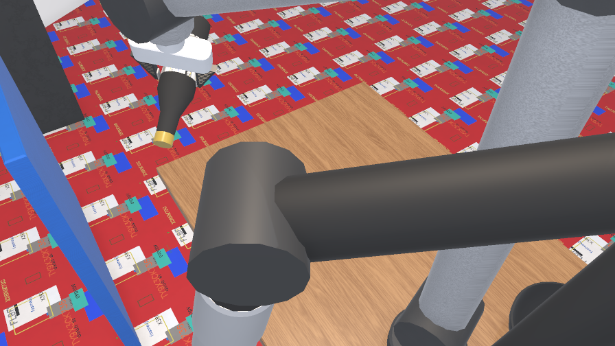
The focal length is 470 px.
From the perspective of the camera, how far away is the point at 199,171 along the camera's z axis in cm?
107.1

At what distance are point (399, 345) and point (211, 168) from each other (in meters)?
0.561

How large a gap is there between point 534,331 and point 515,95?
22.5 centimetres

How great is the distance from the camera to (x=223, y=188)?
314 mm

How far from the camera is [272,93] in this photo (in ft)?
8.530

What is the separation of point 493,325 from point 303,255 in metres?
0.665

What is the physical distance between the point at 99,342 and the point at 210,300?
1.511 metres

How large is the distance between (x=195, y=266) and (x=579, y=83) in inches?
12.04

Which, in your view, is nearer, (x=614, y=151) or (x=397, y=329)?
(x=614, y=151)

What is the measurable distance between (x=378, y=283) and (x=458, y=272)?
338 mm

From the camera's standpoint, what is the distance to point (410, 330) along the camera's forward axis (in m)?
0.684

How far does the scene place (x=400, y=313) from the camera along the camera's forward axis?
2.654 feet

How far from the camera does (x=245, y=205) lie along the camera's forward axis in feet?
0.983

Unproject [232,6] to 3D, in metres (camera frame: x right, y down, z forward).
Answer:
(-0.077, -0.171, 0.483)

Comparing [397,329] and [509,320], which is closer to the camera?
[397,329]

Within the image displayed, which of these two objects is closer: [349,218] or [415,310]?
[349,218]

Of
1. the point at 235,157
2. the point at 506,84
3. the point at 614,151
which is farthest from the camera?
the point at 506,84

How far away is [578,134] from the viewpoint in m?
0.397

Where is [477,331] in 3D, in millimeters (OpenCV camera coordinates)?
(298, 279, 823)

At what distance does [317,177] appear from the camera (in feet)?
1.032

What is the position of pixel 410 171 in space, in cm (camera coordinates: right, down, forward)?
(6.5, -0.1, 29.7)

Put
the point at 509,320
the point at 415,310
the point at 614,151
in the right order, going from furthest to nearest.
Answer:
the point at 509,320 > the point at 415,310 > the point at 614,151

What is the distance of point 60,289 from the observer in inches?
69.75
